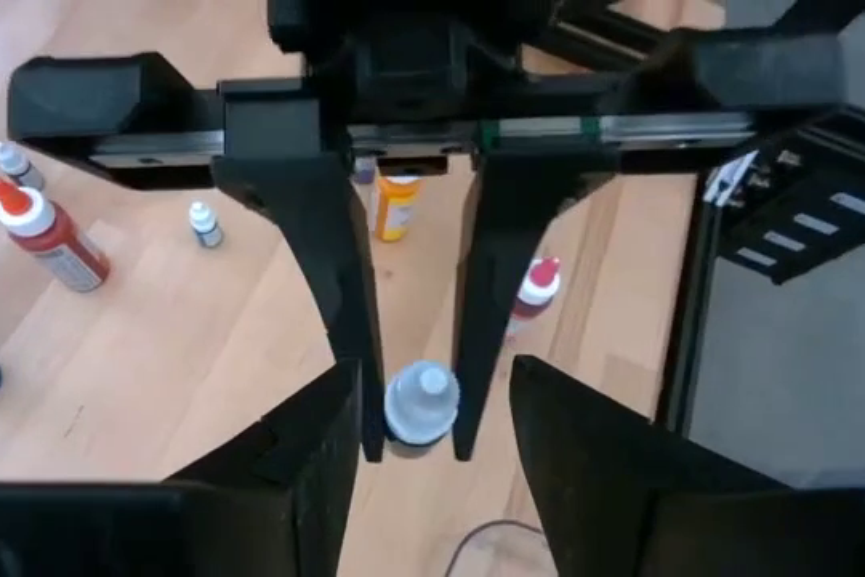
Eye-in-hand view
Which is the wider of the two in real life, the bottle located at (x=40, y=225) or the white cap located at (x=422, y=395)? The bottle.
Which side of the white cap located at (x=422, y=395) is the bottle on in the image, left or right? Left.
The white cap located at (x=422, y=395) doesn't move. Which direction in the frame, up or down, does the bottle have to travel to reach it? Down.
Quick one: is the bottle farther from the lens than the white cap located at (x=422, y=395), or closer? Farther.
